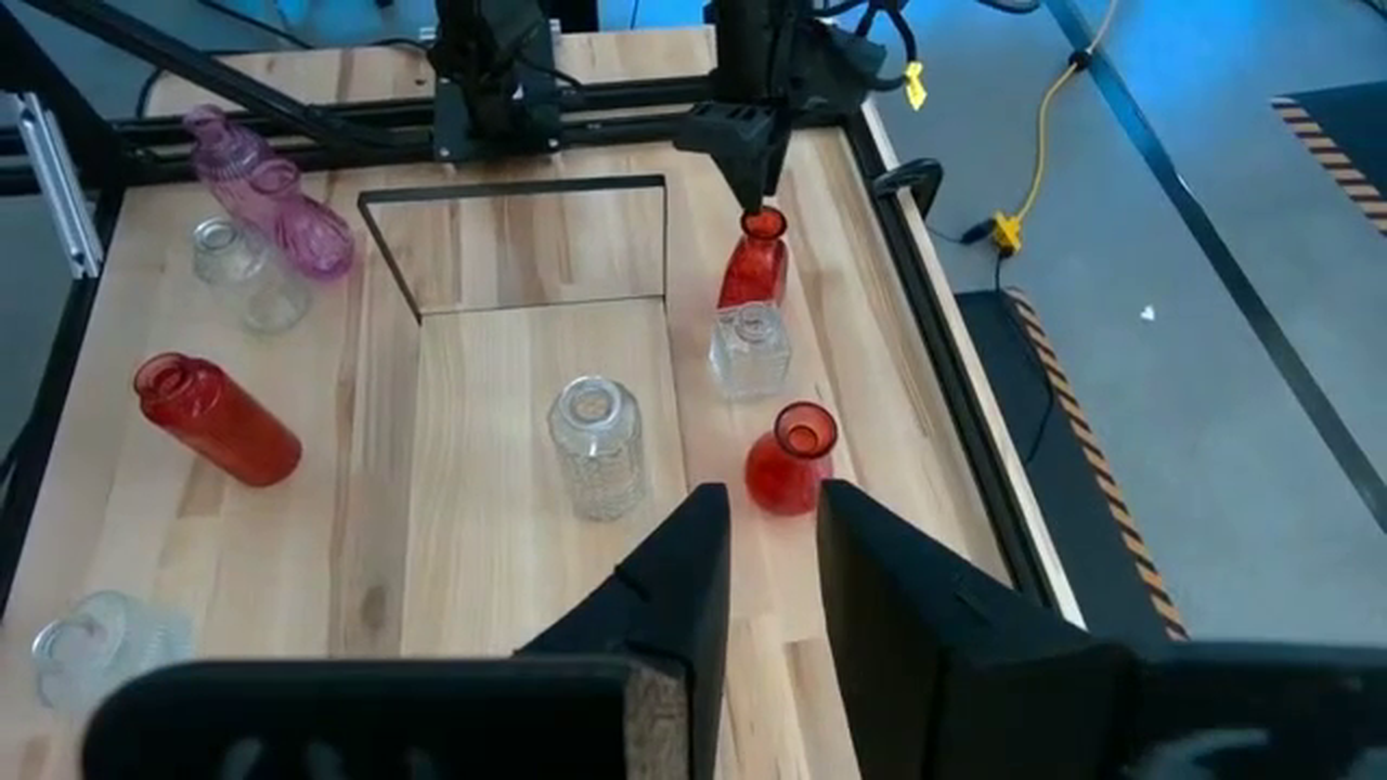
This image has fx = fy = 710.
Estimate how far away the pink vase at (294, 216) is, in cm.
56.5
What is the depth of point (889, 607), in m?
0.073
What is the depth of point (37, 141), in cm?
59.3
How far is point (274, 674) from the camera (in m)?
0.035
